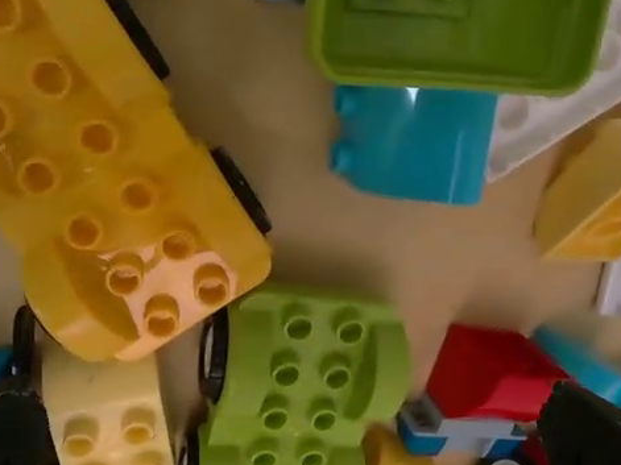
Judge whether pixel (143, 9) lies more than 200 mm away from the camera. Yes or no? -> No.
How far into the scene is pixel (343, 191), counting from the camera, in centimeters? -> Approx. 16.3 cm.
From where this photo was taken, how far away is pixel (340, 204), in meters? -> Approx. 0.164 m.
